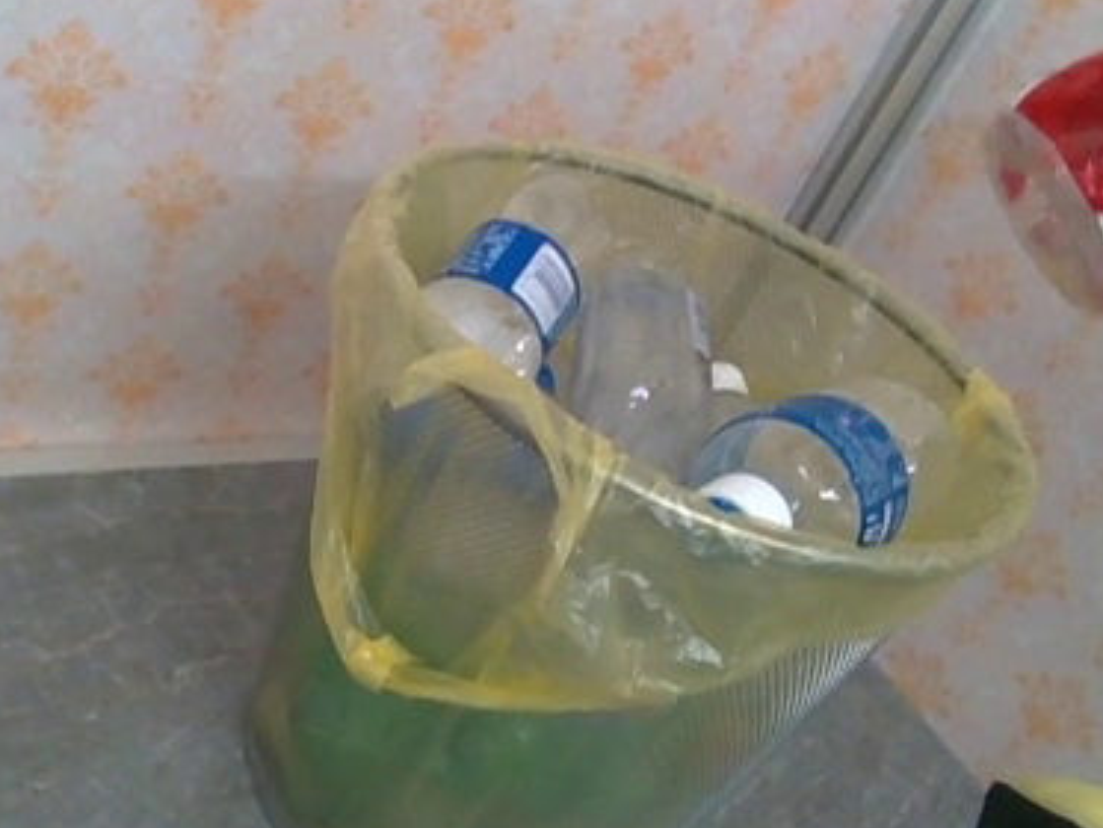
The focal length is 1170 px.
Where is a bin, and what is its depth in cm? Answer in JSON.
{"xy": [533, 655], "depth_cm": 35.5}
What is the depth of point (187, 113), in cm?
61.2
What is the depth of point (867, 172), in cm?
82.7
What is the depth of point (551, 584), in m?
0.33
